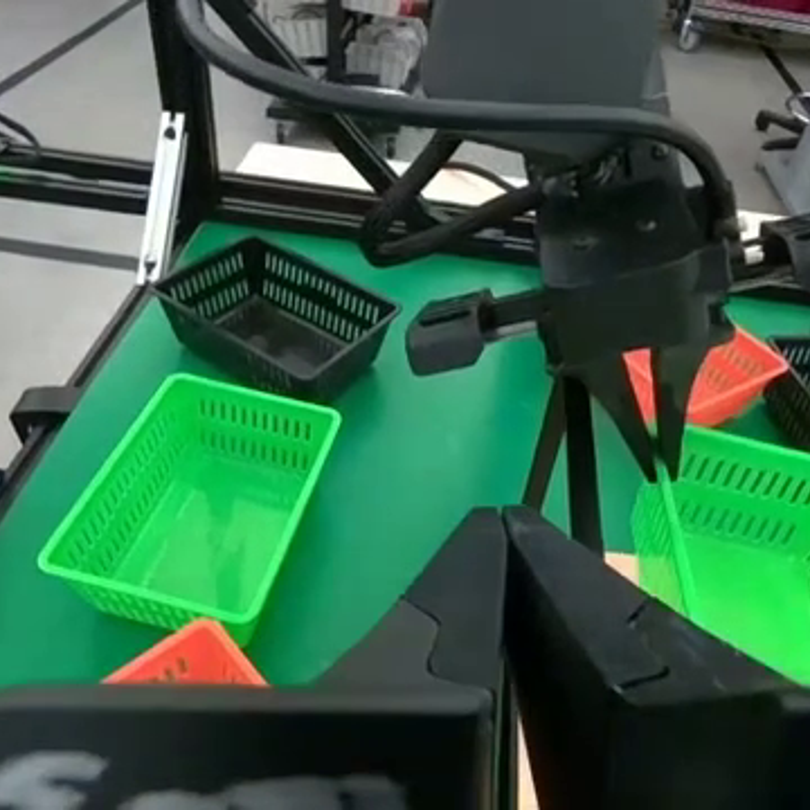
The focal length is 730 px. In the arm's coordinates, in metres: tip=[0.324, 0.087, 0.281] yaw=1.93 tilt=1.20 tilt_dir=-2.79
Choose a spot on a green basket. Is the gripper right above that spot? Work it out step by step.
Green basket: at (169, 541)
Where the gripper would land: below the picture
Gap right in the picture: about -0.157 m
Gap up in the picture: about 0.205 m
Picture right, in the arm's axes = (cos(yaw), sin(yaw)) = (cos(1.93), sin(1.93)) = (-0.352, 0.936)
Picture up, in the arm's axes = (-sin(yaw), cos(yaw)) = (-0.936, -0.352)
Move = gap right * picture right + gap up * picture up = -0.157 * (-0.352, 0.936) + 0.205 * (-0.936, -0.352) = (-0.137, -0.219) m
New position = tip + move = (0.324, 0.087) + (-0.137, -0.219) = (0.187, -0.132) m
Distance to move = sqrt((-0.137)^2 + (-0.219)^2) = 0.258 m
Lined up (within 0.02 m)? 0.258 >= 0.02, so no
